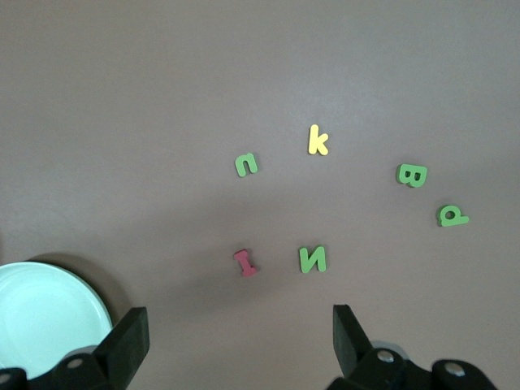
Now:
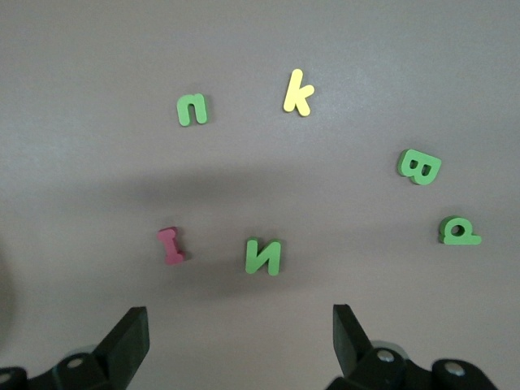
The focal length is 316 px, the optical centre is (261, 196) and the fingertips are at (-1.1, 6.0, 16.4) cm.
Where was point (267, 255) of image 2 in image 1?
[316, 257]
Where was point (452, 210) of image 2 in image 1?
[443, 201]
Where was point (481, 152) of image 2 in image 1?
[454, 156]
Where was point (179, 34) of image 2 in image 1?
[229, 115]
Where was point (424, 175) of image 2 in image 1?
[417, 180]
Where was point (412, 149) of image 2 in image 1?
[404, 164]
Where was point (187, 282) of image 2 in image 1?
[260, 288]
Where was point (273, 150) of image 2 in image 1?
[306, 182]
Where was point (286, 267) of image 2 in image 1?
[331, 264]
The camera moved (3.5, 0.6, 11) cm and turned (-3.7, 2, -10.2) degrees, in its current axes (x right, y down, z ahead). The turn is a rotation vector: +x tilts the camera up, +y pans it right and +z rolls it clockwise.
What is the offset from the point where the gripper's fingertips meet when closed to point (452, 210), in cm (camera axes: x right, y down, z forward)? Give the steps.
Match in image 1: (443, 201)
Lens distortion: small
Corrected for the turn = (443, 201) rotated by (3.7, -2, 10.2) degrees = (426, 211)
Disparity in x = 426 − 452 = -26 px
Pixels from centre = 426 − 261 = 165 px
Depth = (focal length × move right − pixels from centre × move ahead) / disparity = (316 × 3.5 − 165 × 11) / (-26) = (1106 − 1815) / (-26) = -709 / (-26) = 27.3 cm
Right of the camera ≈ 16.7 cm
Down from the camera ≈ 1.3 cm
From the fingertips = (right, down, depth) − fingertips = (16.7, 1.3, 27.3) − (-1.1, 6.0, 16.4) = (17.8, -4.7, 10.9) cm
Between the fingers? no
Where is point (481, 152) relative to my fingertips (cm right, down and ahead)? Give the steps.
Match in image 1: (454, 156)
Lens distortion: small
Corrected for the turn = (454, 156) rotated by (3.7, -2, 10.2) degrees = (446, 170)
Disparity in x = 446 − 481 = -35 px
Pixels from centre = 446 − 261 = 185 px
Depth = (focal length × move right − pixels from centre × move ahead) / disparity = (316 × 3.5 − 185 × 11) / (-35) = (1106 − 2035) / (-35) = -929 / (-35) = 26.5 cm
Right of the camera ≈ 18.7 cm
Down from the camera ≈ -3.8 cm
From the fingertips = (right, down, depth) − fingertips = (18.7, -3.8, 26.5) − (-1.1, 6.0, 16.4) = (19.8, -9.8, 10.1) cm
Between the fingers? no
